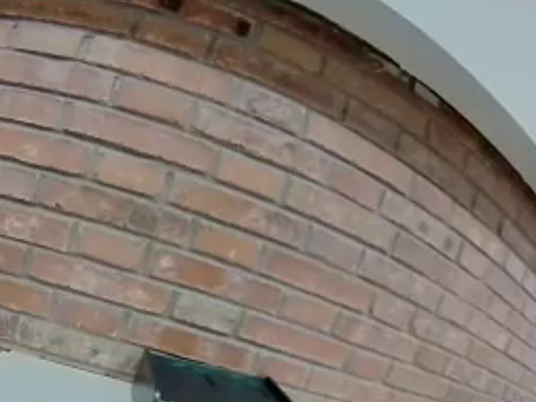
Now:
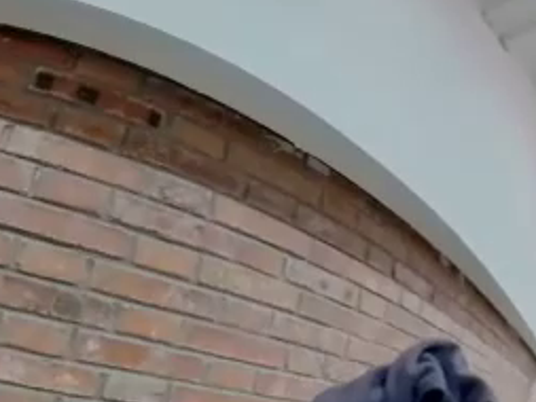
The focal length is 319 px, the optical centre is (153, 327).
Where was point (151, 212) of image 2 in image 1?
[237, 126]
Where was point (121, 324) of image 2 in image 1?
[199, 243]
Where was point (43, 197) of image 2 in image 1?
[123, 107]
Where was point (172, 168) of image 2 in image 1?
[262, 80]
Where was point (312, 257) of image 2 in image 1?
[413, 194]
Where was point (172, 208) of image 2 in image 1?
[261, 122]
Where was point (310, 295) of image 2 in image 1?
[406, 236]
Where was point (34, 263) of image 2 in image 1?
[112, 173]
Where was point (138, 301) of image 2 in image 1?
[218, 219]
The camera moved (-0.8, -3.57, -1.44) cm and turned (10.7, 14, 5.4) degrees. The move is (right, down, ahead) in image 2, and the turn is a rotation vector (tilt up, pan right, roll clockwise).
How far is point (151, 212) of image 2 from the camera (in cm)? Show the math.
In image 1: (237, 126)
Lens distortion: too large to triangulate
Estimated depth: about 51.8 cm
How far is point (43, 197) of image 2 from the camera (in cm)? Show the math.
In image 1: (123, 107)
Lens distortion: too large to triangulate
Estimated depth: about 46.5 cm
